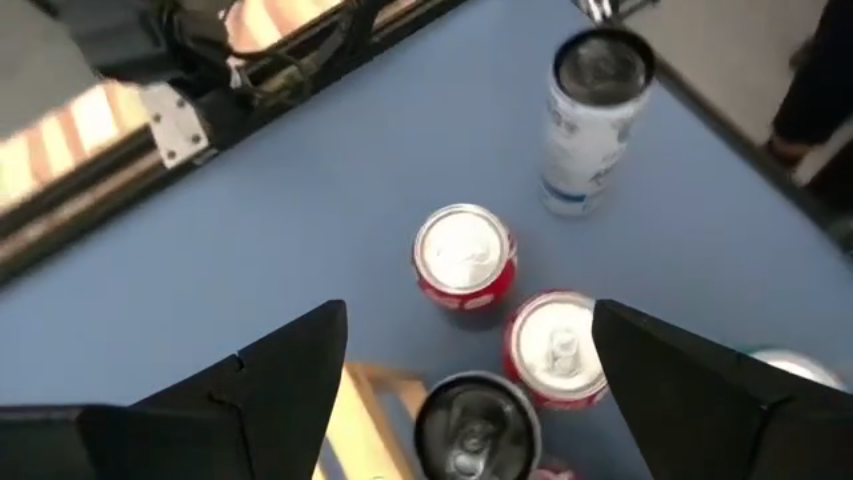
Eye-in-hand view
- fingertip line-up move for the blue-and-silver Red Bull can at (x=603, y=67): Right by 8.4 cm, up by 6.6 cm
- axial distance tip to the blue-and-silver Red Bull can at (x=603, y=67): 15.8 cm
